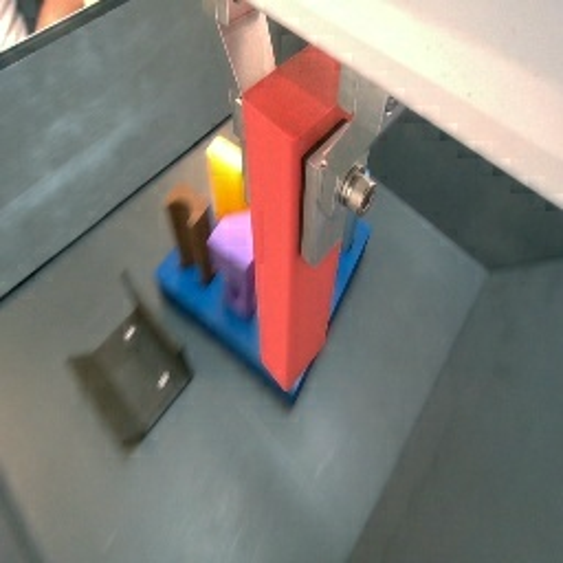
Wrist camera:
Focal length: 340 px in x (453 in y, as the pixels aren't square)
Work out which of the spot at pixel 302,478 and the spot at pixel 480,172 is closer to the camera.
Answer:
the spot at pixel 302,478
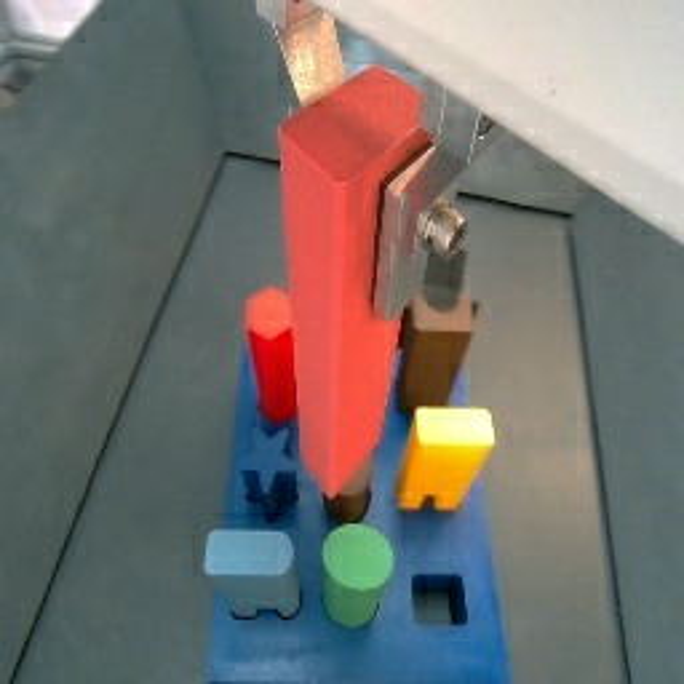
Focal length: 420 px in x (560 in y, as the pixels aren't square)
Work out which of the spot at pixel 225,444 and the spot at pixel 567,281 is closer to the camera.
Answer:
the spot at pixel 225,444
